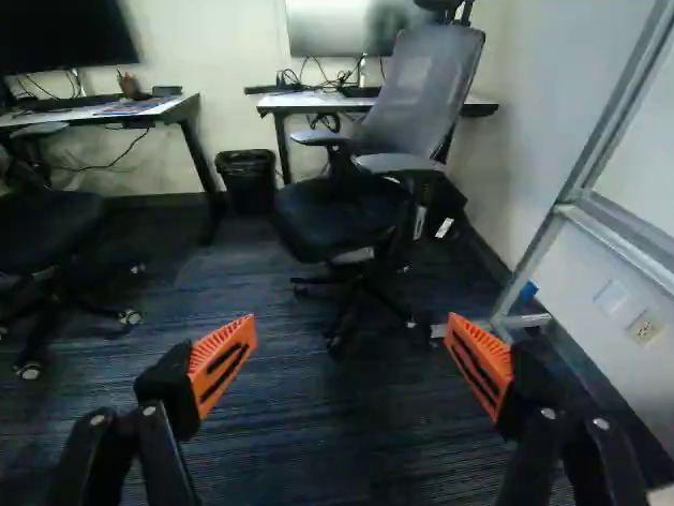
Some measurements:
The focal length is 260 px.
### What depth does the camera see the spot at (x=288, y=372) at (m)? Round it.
around 1.00 meters

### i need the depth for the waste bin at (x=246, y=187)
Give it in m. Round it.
around 1.81 meters

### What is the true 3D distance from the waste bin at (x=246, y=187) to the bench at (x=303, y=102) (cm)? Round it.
around 72 centimeters

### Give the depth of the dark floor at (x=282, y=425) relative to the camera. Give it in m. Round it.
around 0.85 meters

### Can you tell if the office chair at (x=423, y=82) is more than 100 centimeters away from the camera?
no

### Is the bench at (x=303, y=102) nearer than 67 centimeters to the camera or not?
no

